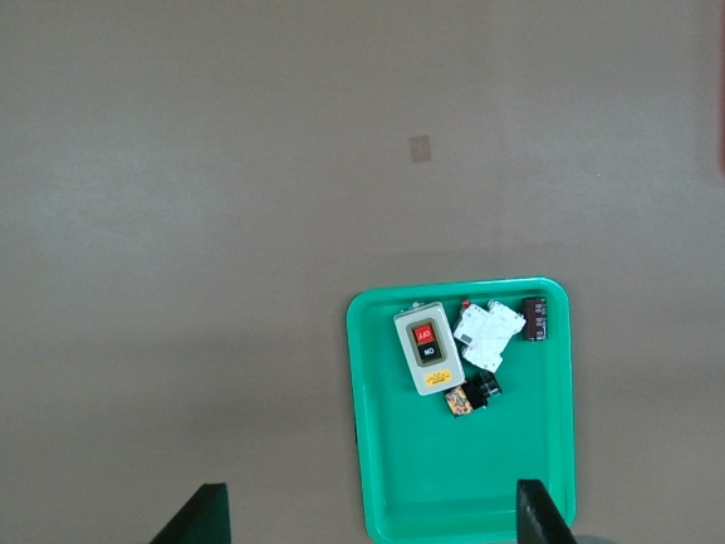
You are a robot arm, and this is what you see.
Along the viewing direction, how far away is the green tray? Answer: 63.0 centimetres.
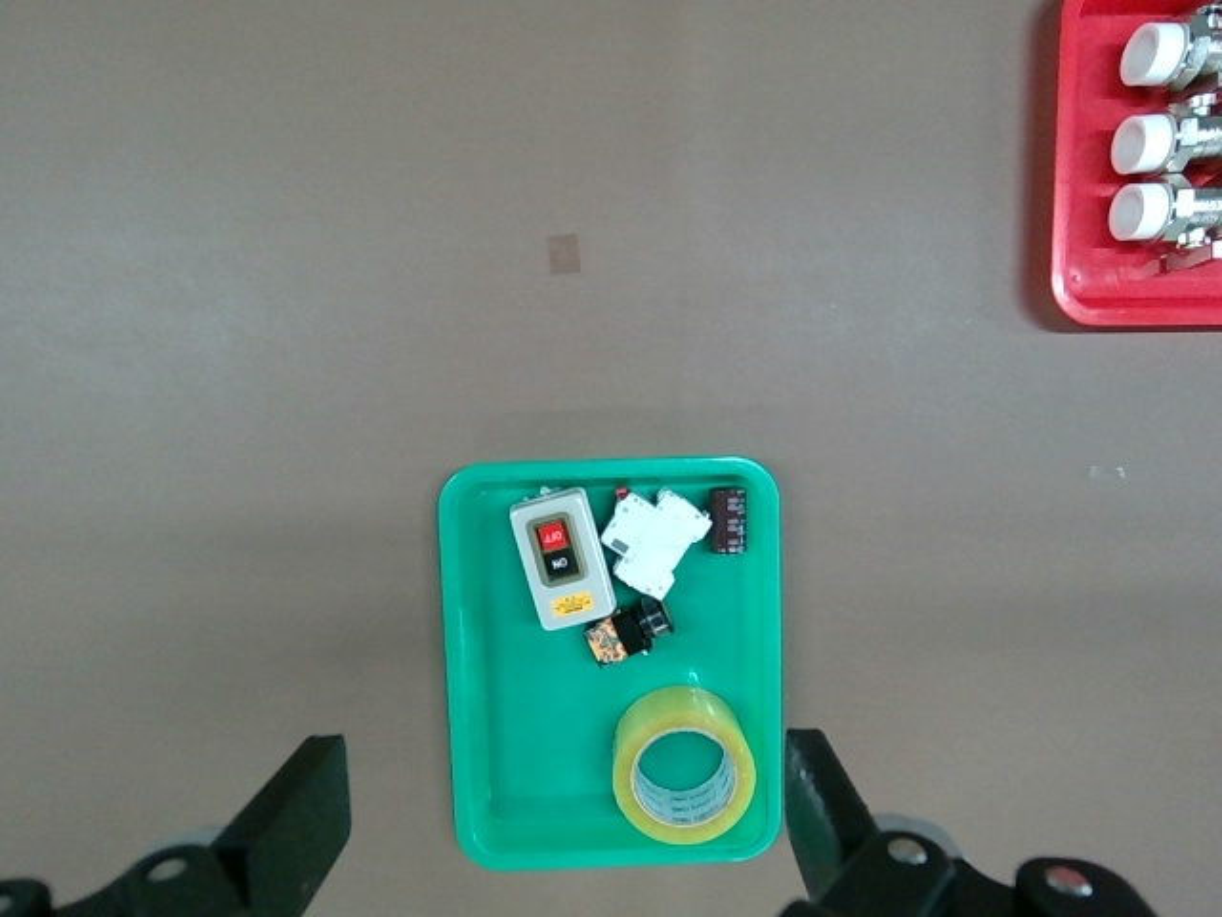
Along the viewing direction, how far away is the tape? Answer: 58.8 centimetres.
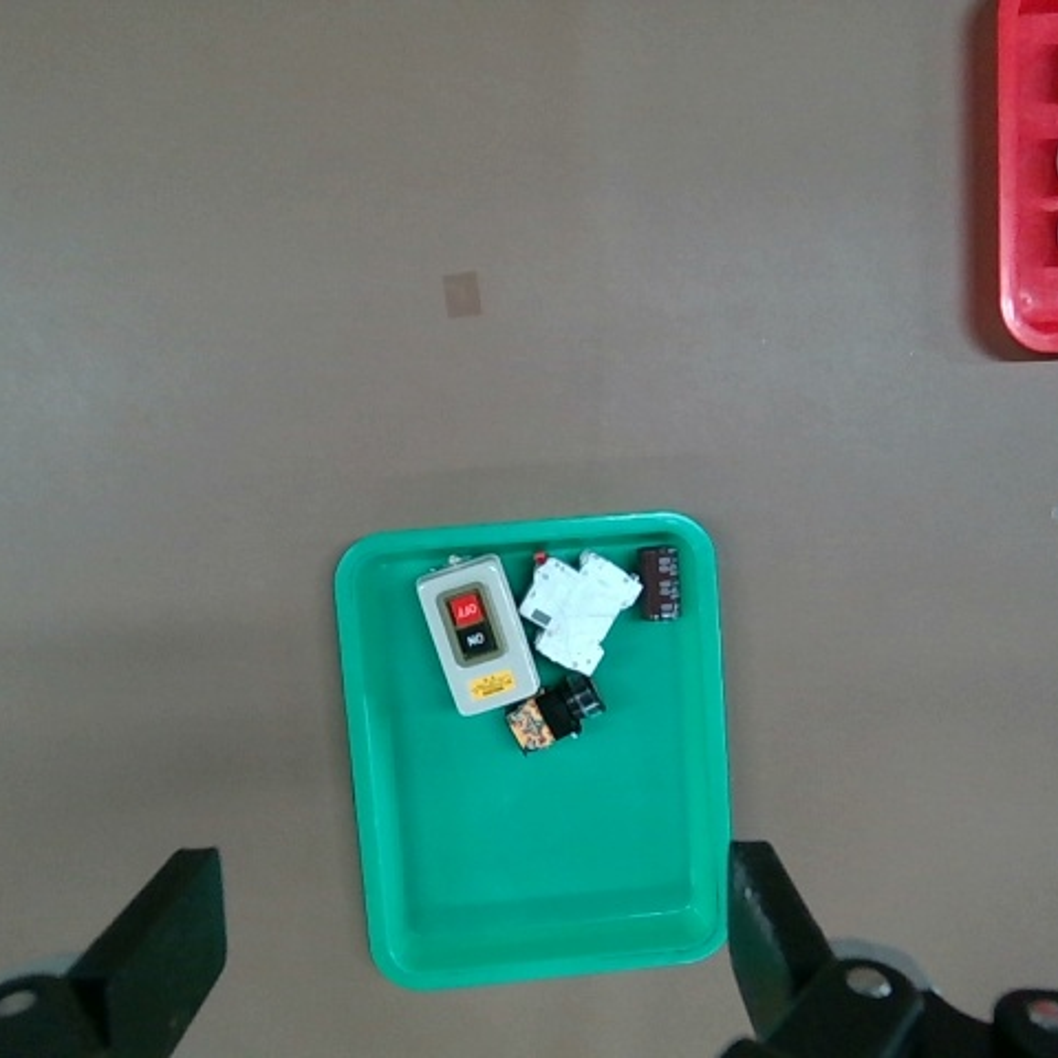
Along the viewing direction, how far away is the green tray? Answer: 63.9 centimetres.
